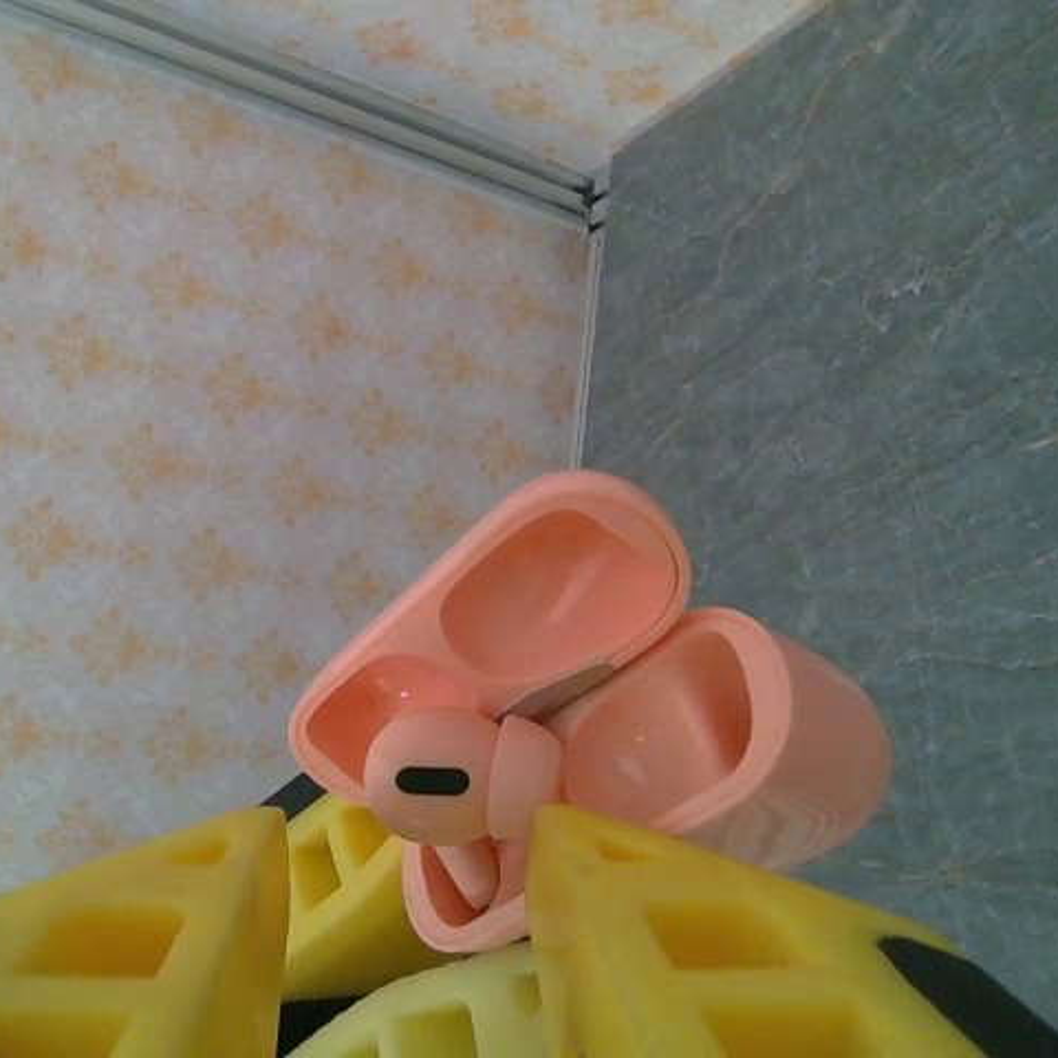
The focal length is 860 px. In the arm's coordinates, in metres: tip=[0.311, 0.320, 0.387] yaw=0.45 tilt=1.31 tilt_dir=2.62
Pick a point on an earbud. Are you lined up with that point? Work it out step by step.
Earbud: pixel (437, 772)
Spot straight below the gripper: (469, 848)
Offset right in the picture ~ -0.001 m
Offset up in the picture ~ 0.008 m
Picture right, in the arm's axes = (cos(yaw), sin(yaw)) = (cos(0.45), sin(0.45)) = (0.900, 0.435)
Picture up, in the arm's axes = (-sin(yaw), cos(yaw)) = (-0.435, 0.900)
Move = offset right * picture right + offset up * picture up = -0.001 * (0.900, 0.435) + 0.008 * (-0.435, 0.900) = (-0.004, 0.007) m
New position = tip + move = (0.311, 0.320) + (-0.004, 0.007) = (0.307, 0.327) m
Length of the move = sqrt((-0.004)**2 + 0.007**2) = 0.008 m
Lined up (within 0.02 m)? 0.008 < 0.02, so yes
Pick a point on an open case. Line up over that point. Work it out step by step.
Open case: pixel (732, 739)
Spot straight below the gripper: (469, 848)
Offset right in the picture ~ 0.021 m
Offset up in the picture ~ 0.010 m
Picture right, in the arm's axes = (cos(yaw), sin(yaw)) = (cos(0.45), sin(0.45)) = (0.900, 0.435)
Picture up, in the arm's axes = (-sin(yaw), cos(yaw)) = (-0.435, 0.900)
Move = offset right * picture right + offset up * picture up = 0.021 * (0.900, 0.435) + 0.010 * (-0.435, 0.900) = (0.015, 0.018) m
New position = tip + move = (0.311, 0.320) + (0.015, 0.018) = (0.326, 0.338) m
Length of the move = sqrt(0.015**2 + 0.018**2) = 0.023 m
Lined up before the move (within 0.02 m)? 0.023 >= 0.02, so no
